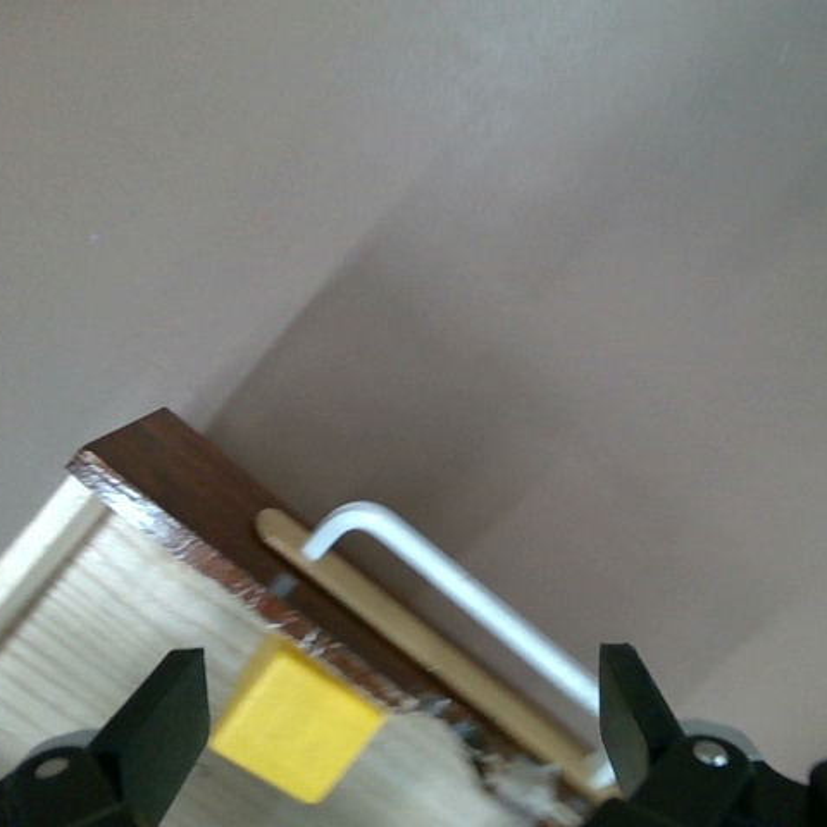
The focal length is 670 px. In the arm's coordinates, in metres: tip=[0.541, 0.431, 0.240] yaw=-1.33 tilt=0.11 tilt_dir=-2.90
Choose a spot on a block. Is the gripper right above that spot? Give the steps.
Block: pixel (298, 722)
Spot straight below the gripper: (424, 426)
Offset right in the image ≈ -0.042 m
Offset up in the image ≈ -0.066 m
Image right, in the arm's axes = (cos(yaw), sin(yaw)) = (cos(-1.33), sin(-1.33)) = (0.238, -0.971)
Image up, in the arm's axes = (-sin(yaw), cos(yaw)) = (0.971, 0.238)
Move = offset right × image right + offset up × image up = -0.042 × (0.238, -0.971) + (-0.066) × (0.971, 0.238) = (-0.074, 0.025) m
New position = tip + move = (0.541, 0.431) + (-0.074, 0.025) = (0.467, 0.456) m
Length of the move = √((-0.074)² + 0.025²) = 0.078 m
Lined up (within 0.02 m)? 0.078 ≥ 0.02, so no
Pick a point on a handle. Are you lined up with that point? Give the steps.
Handle: pixel (443, 578)
Spot straight below the gripper: (424, 426)
Offset right in the image ≈ 0.011 m
Offset up in the image ≈ -0.025 m
Image right, in the arm's axes = (cos(yaw), sin(yaw)) = (cos(-1.33), sin(-1.33)) = (0.238, -0.971)
Image up, in the arm's axes = (-sin(yaw), cos(yaw)) = (0.971, 0.238)
Move = offset right × image right + offset up × image up = 0.011 × (0.238, -0.971) + (-0.025) × (0.971, 0.238) = (-0.022, -0.017) m
New position = tip + move = (0.541, 0.431) + (-0.022, -0.017) = (0.519, 0.414) m
Length of the move = √((-0.022)² + (-0.017)²) = 0.028 m
Lined up (within 0.02 m)? 0.028 ≥ 0.02, so no
